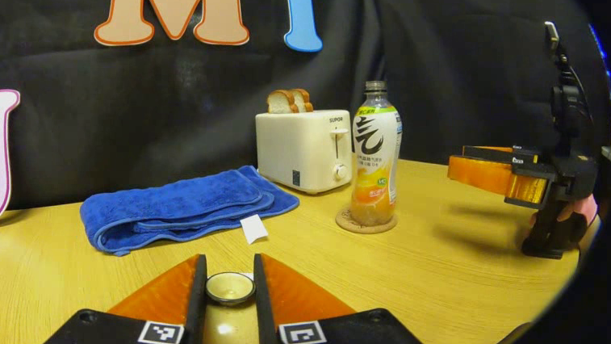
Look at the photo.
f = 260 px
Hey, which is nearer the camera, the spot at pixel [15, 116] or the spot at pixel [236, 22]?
The spot at pixel [15, 116], by the look of it.
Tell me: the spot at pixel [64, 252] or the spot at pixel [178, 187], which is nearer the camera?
The spot at pixel [64, 252], by the look of it.
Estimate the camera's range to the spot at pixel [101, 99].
Approximately 36.0 cm.
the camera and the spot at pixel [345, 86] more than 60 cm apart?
yep
